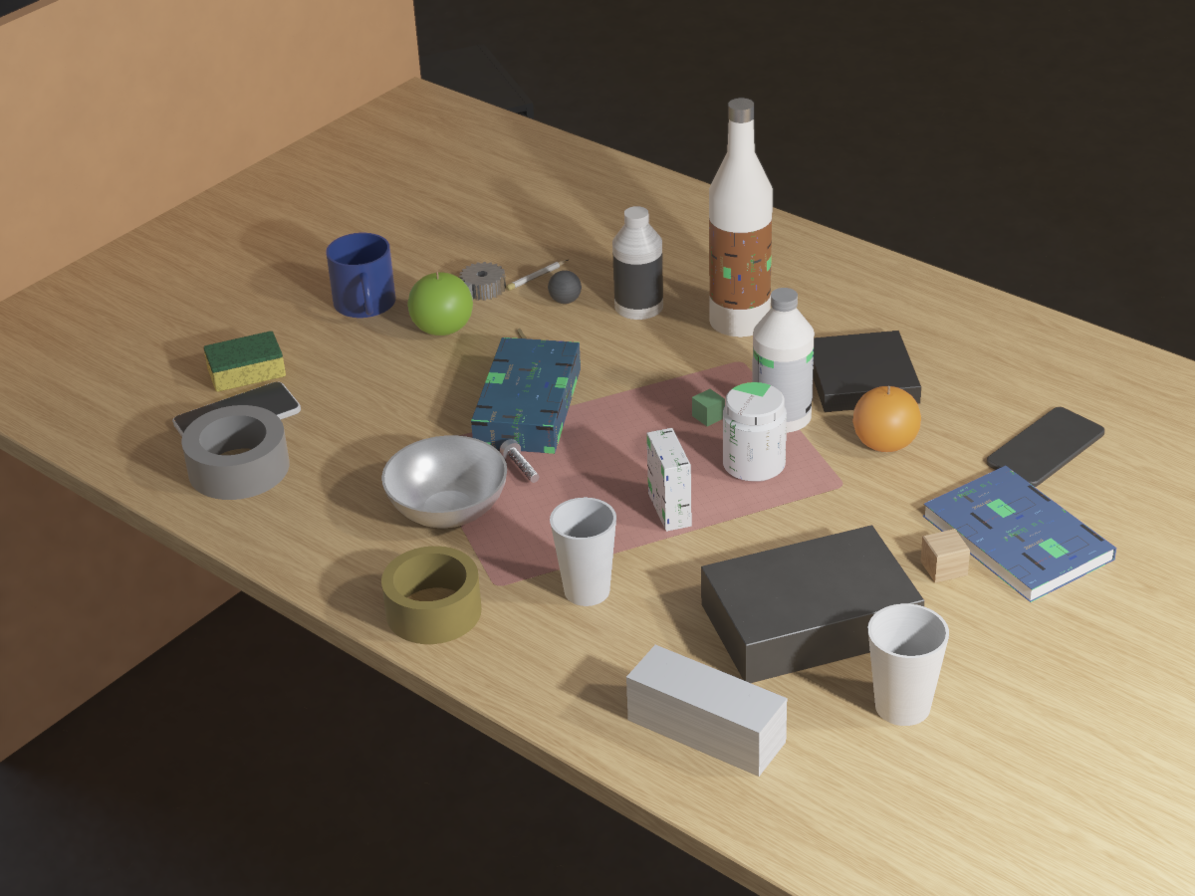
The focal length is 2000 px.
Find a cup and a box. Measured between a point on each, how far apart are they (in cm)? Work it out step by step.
Cup: pixel (585, 548), depth: about 203.7 cm
Box: pixel (669, 479), depth: about 214.6 cm
Gap in the image plane: about 11.3 cm
Depth gap = 214.6 - 203.7 = 10.9 cm
Straight-line distance = sqrt(gap in the image plane^2 + depth gap^2) = sqrt(11.3^2 + 10.9^2) = 15.7 cm
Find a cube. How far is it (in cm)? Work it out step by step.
Position in the image: (945, 556)
Edge pixels: (921, 561), (969, 550)
Size in the image = sqrt((969 - 921)^2 + (561 - 550)^2) = 49 px
True size: about 5.2 cm
Depth = focal length * true size / size in the image = 2000 * 5.2 / 49 = 212.2 cm
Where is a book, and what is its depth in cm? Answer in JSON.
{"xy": [1020, 533], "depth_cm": 213.6}
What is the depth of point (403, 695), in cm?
300.5
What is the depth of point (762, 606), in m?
2.00
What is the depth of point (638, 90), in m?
4.54
